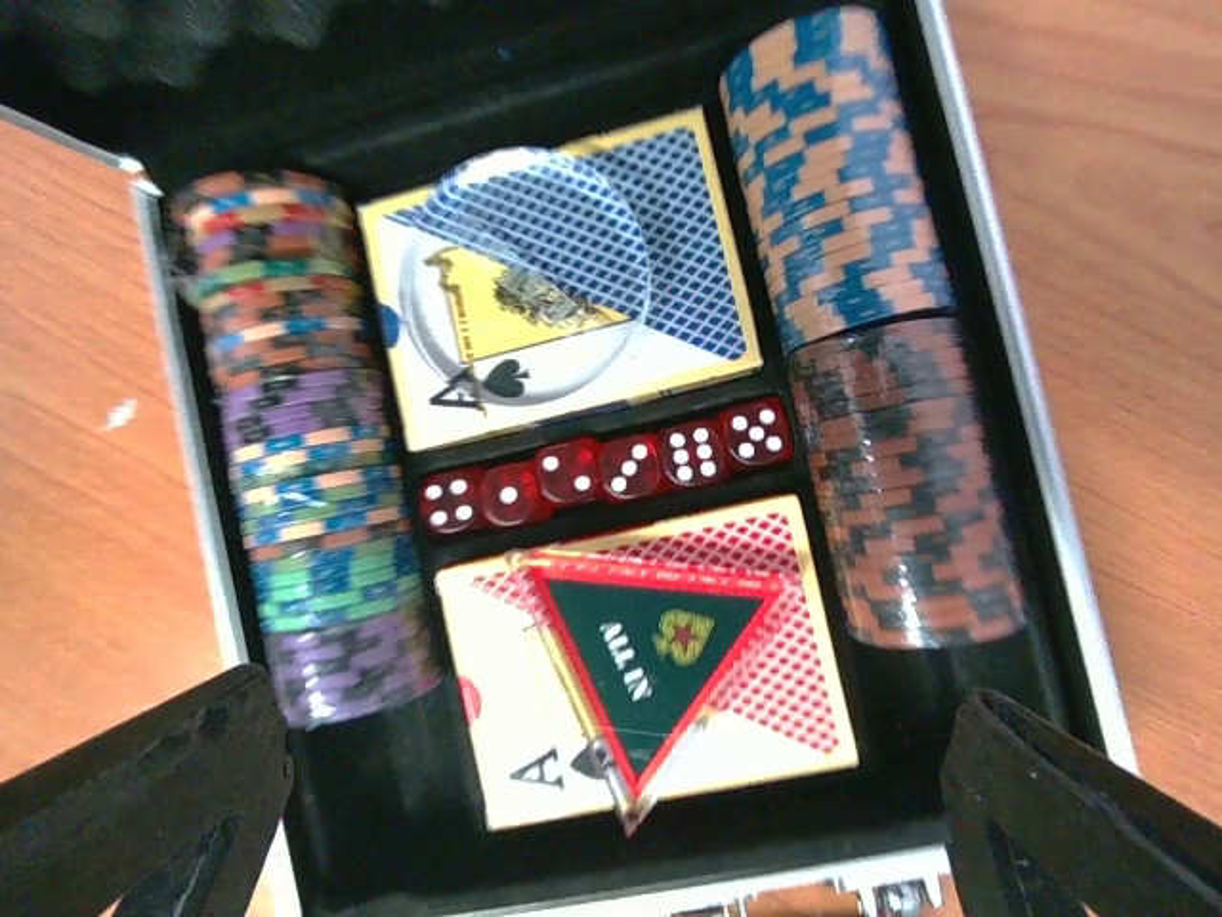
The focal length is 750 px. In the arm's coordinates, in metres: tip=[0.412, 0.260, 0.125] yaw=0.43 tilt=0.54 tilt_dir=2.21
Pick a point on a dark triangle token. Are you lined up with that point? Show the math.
Dark triangle token: pixel (652, 635)
Going straight down, the gripper lands at: (666, 608)
Offset right in the image ≈ -0.004 m
Offset up in the image ≈ -0.006 m
Image right, in the arm's axes = (cos(yaw), sin(yaw)) = (cos(0.43), sin(0.43)) = (0.909, 0.417)
Image up, in the arm's axes = (-sin(yaw), cos(yaw)) = (-0.417, 0.909)
Move = offset right * image right + offset up * image up = -0.004 * (0.909, 0.417) + (-0.006) * (-0.417, 0.909) = (-0.001, -0.007) m
New position = tip + move = (0.412, 0.260) + (-0.001, -0.007) = (0.411, 0.253) m
Length of the move = sqrt((-0.001)^2 + (-0.007)^2) = 0.007 m
Lined up (within 0.02 m)? 0.007 < 0.02, so yes
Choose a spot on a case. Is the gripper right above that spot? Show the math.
Case: pixel (409, 90)
Going straight down, the gripper lands at: (666, 608)
Offset right in the image ≈ -0.059 m
Offset up in the image ≈ 0.123 m
Image right, in the arm's axes = (cos(yaw), sin(yaw)) = (cos(0.43), sin(0.43)) = (0.909, 0.417)
Image up, in the arm's axes = (-sin(yaw), cos(yaw)) = (-0.417, 0.909)
Move = offset right * image right + offset up * image up = -0.059 * (0.909, 0.417) + 0.123 * (-0.417, 0.909) = (-0.105, 0.087) m
New position = tip + move = (0.412, 0.260) + (-0.105, 0.087) = (0.307, 0.347) m
Length of the move = sqrt((-0.105)^2 + 0.087^2) = 0.136 m
Lined up (within 0.02 m)? 0.136 >= 0.02, so no
